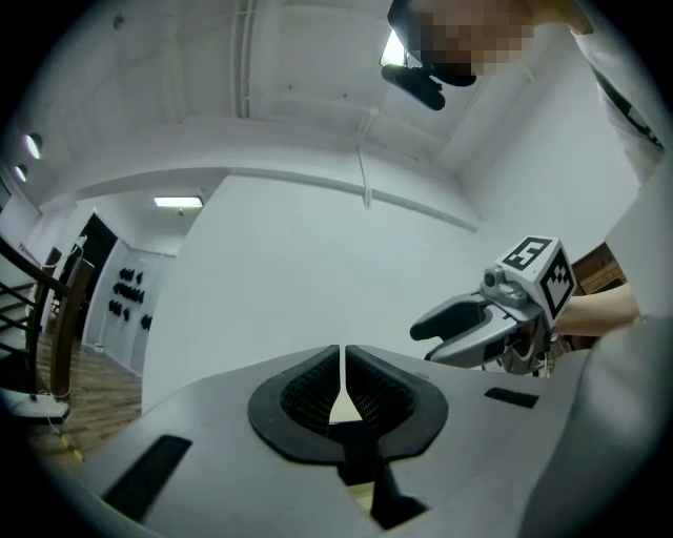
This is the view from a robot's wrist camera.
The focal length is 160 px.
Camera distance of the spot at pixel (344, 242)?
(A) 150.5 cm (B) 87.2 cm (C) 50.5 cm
(B) 87.2 cm
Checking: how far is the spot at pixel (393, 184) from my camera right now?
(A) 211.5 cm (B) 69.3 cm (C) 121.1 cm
(C) 121.1 cm
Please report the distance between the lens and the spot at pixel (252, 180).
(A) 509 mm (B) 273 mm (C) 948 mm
(C) 948 mm
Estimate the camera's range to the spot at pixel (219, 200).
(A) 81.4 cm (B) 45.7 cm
(A) 81.4 cm
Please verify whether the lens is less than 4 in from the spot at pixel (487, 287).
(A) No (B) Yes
(A) No
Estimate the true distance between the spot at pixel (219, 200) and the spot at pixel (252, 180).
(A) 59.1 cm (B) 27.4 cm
(B) 27.4 cm
